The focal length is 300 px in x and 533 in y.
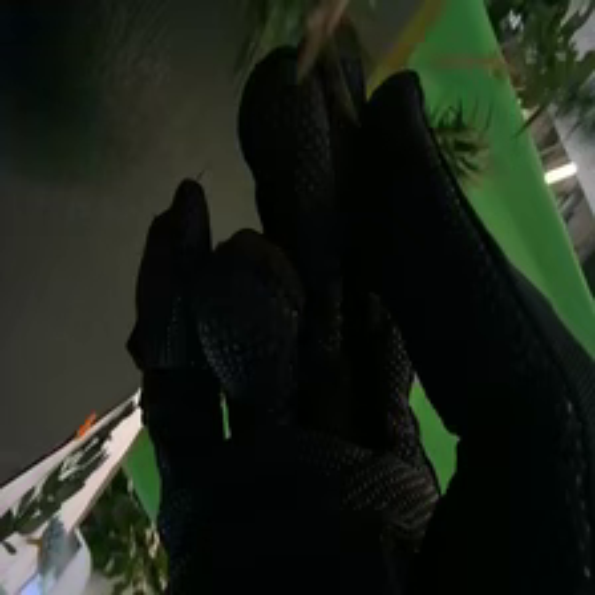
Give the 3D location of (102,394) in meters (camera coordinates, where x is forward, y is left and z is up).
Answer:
(0.236, 0.157, -0.044)

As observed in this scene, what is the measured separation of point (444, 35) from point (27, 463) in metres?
1.36

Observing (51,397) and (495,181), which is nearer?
(51,397)

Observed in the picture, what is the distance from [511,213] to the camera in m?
1.15

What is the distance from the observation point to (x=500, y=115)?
114.1cm

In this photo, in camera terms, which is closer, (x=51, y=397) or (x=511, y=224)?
(x=51, y=397)

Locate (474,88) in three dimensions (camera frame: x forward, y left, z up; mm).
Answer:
(1151, -672, 449)

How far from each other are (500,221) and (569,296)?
30.4cm

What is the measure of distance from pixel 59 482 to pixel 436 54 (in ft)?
4.32

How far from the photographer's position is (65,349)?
162 mm

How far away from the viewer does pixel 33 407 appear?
16.9 centimetres

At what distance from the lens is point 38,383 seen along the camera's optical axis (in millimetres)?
160

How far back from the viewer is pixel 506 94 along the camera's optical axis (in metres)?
1.14

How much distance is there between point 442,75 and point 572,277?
2.166 feet

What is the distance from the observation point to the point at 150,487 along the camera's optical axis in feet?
4.47

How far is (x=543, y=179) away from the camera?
1.14m

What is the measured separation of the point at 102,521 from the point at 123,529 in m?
0.18

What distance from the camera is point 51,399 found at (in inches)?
7.08

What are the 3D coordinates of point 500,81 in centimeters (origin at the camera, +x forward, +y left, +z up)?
(114.0, -76.9, 46.3)

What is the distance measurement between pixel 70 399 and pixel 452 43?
1336 mm
